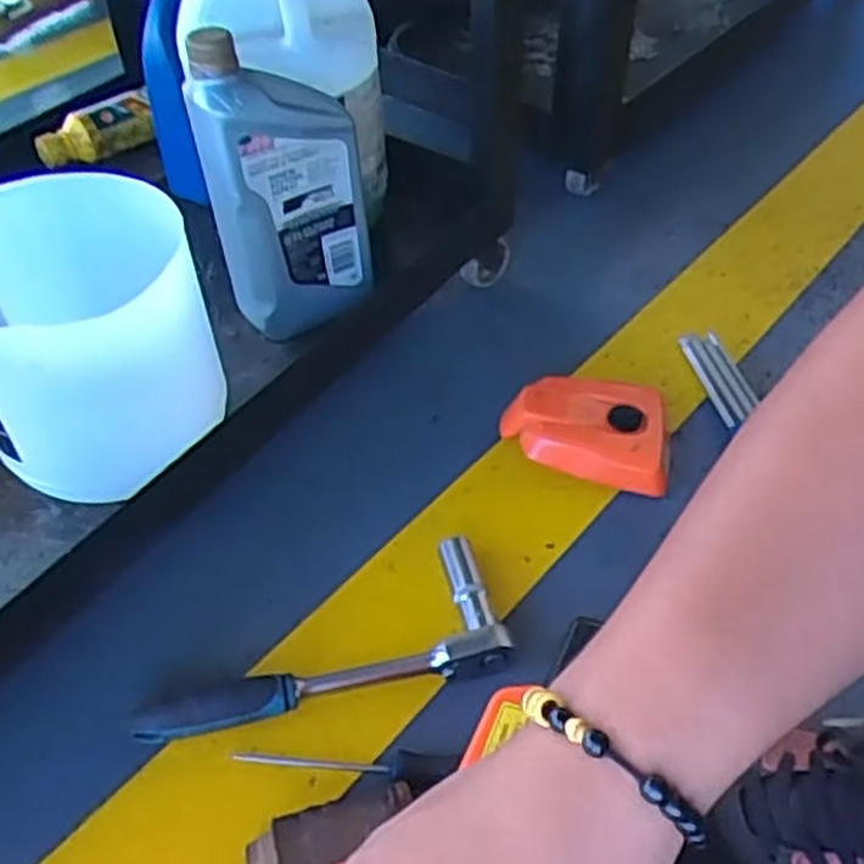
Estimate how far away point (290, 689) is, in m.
0.556
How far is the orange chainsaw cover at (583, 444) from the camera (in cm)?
70.6
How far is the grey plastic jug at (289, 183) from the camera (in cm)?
64.2
